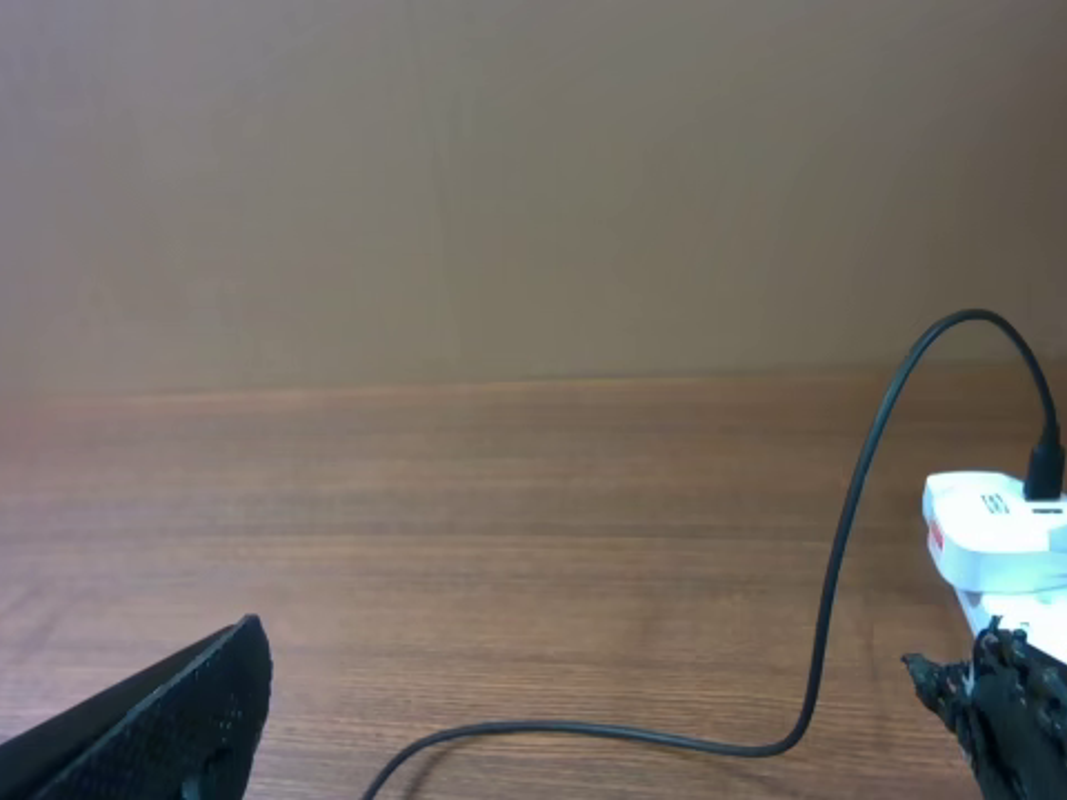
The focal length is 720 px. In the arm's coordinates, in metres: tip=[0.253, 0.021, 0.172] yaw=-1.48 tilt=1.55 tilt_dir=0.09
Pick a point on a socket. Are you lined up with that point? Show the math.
Socket: pixel (1025, 545)
Where the gripper would land if lowered vertically: below the picture
Offset right in the picture ≈ 0.166 m
Offset up in the picture ≈ 0.182 m
Picture right, in the arm's axes = (cos(yaw), sin(yaw)) = (cos(-1.48), sin(-1.48)) = (0.091, -0.996)
Picture up, in the arm's axes = (-sin(yaw), cos(yaw)) = (0.996, 0.091)
Move = offset right × picture right + offset up × picture up = 0.166 × (0.091, -0.996) + 0.182 × (0.996, 0.091) = (0.196, -0.149) m
Goal = tip + move = (0.253, 0.021) + (0.196, -0.149) = (0.449, -0.128) m
Length of the move = √(0.196² + (-0.149)²) = 0.246 m
Lined up (within 0.02 m)? 0.246 ≥ 0.02, so no
